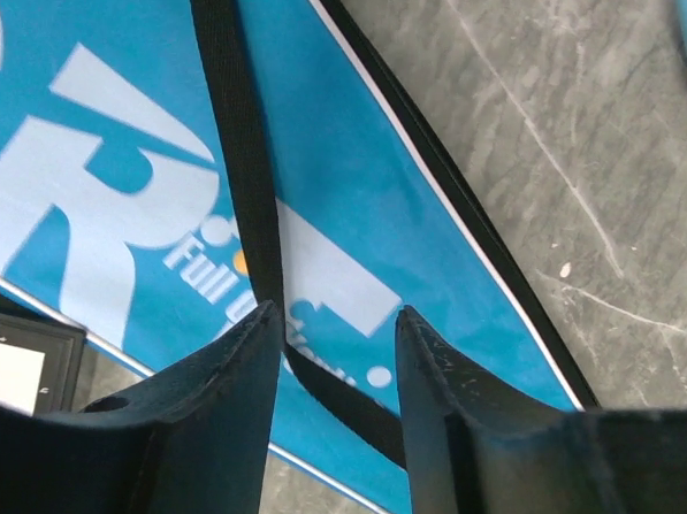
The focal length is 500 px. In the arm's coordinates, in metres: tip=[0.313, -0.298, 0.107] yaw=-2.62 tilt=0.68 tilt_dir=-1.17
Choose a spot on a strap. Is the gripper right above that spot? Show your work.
Strap: at (355, 408)
Spot straight below the gripper: (328, 252)
Error right in the picture ~ 0.013 m
Error up in the picture ~ -0.084 m
Picture right, in the arm's axes = (cos(yaw), sin(yaw)) = (cos(-2.62), sin(-2.62)) = (-0.867, -0.498)
Picture up, in the arm's axes = (-sin(yaw), cos(yaw)) = (0.498, -0.867)
Move = error right * picture right + error up * picture up = 0.013 * (-0.867, -0.498) + (-0.084) * (0.498, -0.867) = (-0.053, 0.066) m
Goal = tip + move = (0.313, -0.298) + (-0.053, 0.066) = (0.260, -0.232) m
Distance to move = sqrt((-0.053)**2 + 0.066**2) = 0.085 m
Lined up (within 0.02 m)? 0.085 >= 0.02, so no
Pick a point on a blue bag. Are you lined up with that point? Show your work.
Blue bag: at (50, 176)
Spot straight below the gripper: (328, 252)
Error right in the picture ~ -0.120 m
Error up in the picture ~ 0.034 m
Picture right, in the arm's axes = (cos(yaw), sin(yaw)) = (cos(-2.62), sin(-2.62)) = (-0.867, -0.498)
Picture up, in the arm's axes = (-sin(yaw), cos(yaw)) = (0.498, -0.867)
Move = error right * picture right + error up * picture up = -0.120 * (-0.867, -0.498) + 0.034 * (0.498, -0.867) = (0.121, 0.030) m
Goal = tip + move = (0.313, -0.298) + (0.121, 0.030) = (0.434, -0.268) m
Distance to move = sqrt(0.121**2 + 0.030**2) = 0.125 m
Lined up (within 0.02 m)? 0.125 >= 0.02, so no
